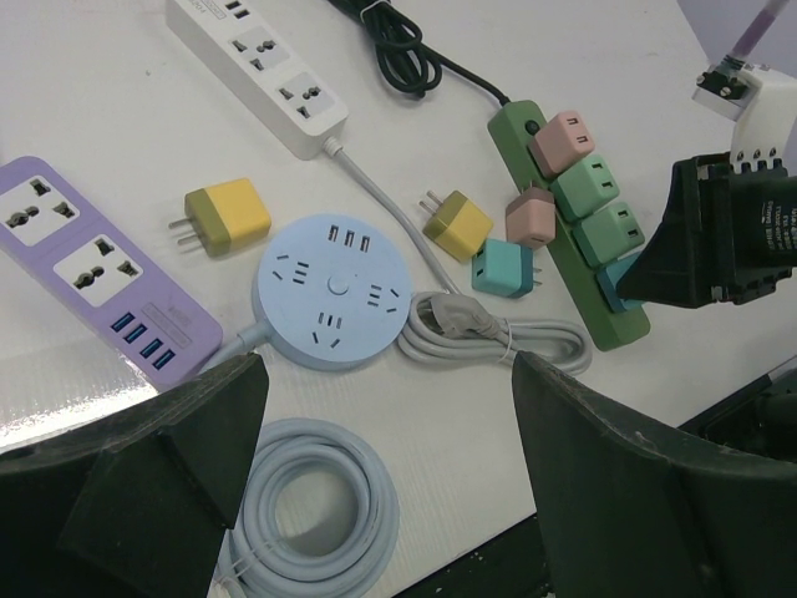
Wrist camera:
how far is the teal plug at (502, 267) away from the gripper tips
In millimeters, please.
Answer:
265 millimeters
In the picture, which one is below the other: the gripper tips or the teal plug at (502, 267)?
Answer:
the gripper tips
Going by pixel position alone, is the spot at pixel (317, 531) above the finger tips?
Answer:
no
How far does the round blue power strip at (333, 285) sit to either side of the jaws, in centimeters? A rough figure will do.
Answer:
left: 4 centimeters
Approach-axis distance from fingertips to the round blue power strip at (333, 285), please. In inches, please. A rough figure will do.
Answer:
5 inches
